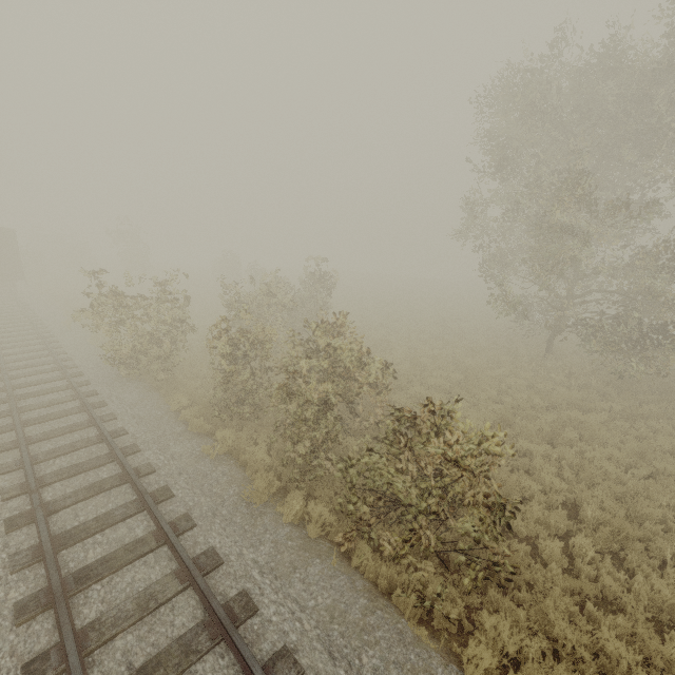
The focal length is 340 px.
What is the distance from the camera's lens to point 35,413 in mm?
9828

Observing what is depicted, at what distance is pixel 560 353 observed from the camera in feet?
58.8

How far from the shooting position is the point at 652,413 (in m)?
12.3

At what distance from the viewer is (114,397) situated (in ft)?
36.5

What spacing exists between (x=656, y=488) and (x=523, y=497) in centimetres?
317

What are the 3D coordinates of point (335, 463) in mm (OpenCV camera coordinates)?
(-39, 3078, 8242)

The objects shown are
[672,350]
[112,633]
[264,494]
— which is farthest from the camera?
[672,350]

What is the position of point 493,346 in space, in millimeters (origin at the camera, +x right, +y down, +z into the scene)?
(9118, 525, 19781)

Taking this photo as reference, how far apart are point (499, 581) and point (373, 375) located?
5.24 m

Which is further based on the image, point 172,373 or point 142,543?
point 172,373

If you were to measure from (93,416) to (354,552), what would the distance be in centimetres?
800

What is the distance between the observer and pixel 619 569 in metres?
6.71

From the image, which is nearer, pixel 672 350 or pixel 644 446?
pixel 644 446

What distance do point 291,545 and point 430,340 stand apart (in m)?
15.4

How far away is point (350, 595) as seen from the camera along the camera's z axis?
543 centimetres

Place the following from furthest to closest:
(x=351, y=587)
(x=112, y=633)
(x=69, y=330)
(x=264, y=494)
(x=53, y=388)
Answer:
(x=69, y=330), (x=53, y=388), (x=264, y=494), (x=351, y=587), (x=112, y=633)

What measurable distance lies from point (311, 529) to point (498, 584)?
337 cm

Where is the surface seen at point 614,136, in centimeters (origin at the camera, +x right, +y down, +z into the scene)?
(1036, -752, 1262)

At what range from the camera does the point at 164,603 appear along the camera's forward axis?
499 cm

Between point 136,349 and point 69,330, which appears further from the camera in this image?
point 69,330

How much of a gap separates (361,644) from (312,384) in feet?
15.4
